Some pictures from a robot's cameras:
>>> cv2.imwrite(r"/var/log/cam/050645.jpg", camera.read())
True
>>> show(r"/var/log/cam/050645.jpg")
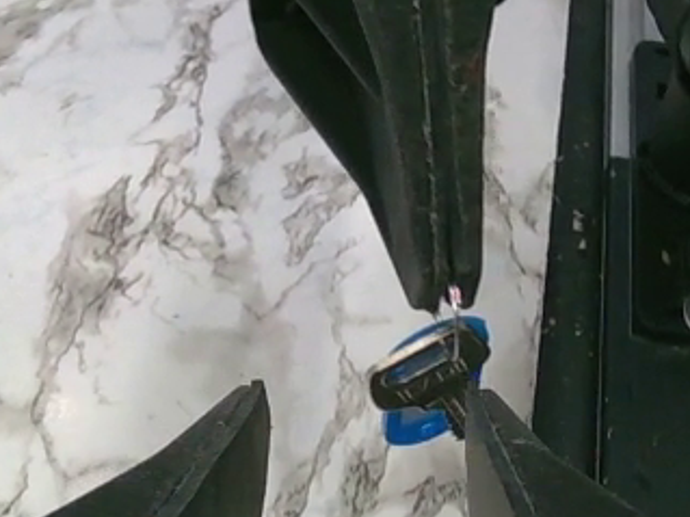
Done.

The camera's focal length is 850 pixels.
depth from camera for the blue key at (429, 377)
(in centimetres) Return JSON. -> {"estimate_cm": 15.0}
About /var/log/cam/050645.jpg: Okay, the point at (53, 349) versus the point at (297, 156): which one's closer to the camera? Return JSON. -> {"estimate": "point at (53, 349)"}
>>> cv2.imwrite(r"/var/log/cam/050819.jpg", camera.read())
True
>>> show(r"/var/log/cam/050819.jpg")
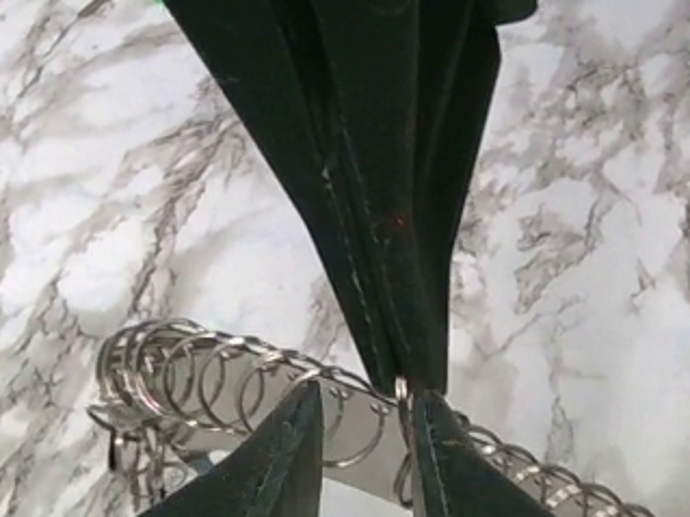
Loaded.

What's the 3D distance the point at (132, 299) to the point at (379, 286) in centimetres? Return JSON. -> {"estimate_cm": 32.5}
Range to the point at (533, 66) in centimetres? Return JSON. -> {"estimate_cm": 54.7}
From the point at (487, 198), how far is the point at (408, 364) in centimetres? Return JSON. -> {"estimate_cm": 33.0}
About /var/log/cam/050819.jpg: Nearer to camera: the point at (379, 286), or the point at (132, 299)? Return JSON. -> {"estimate": "point at (379, 286)"}
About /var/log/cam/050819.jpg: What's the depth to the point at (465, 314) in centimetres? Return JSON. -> {"estimate_cm": 43.1}
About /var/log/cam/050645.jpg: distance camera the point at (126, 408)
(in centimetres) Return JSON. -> {"estimate_cm": 34.4}
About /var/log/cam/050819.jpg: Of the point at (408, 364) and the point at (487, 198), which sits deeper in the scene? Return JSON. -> {"estimate": "point at (487, 198)"}
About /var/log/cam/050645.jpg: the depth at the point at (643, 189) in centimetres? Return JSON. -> {"estimate_cm": 40.3}
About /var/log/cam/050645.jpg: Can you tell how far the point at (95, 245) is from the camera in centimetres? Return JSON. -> {"estimate_cm": 39.8}
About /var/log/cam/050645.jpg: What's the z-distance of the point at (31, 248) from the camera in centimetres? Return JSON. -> {"estimate_cm": 39.8}
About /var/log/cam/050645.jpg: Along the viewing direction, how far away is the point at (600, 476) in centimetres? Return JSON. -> {"estimate_cm": 32.3}
